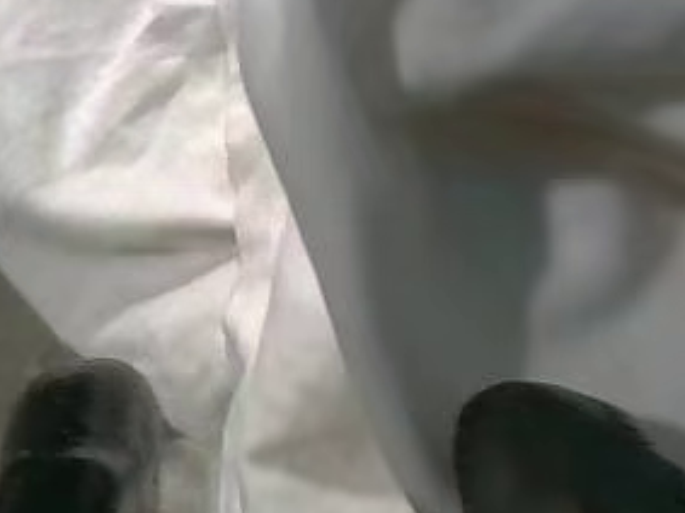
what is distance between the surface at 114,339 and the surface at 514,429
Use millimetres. 166 mm.
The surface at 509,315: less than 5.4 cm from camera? Nope.
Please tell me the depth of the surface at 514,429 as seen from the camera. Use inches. 3.5 in.
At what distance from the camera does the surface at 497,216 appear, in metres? 0.108 m.
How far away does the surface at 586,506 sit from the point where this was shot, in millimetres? 74 mm.
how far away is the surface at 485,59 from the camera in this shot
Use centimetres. 9.2 cm.
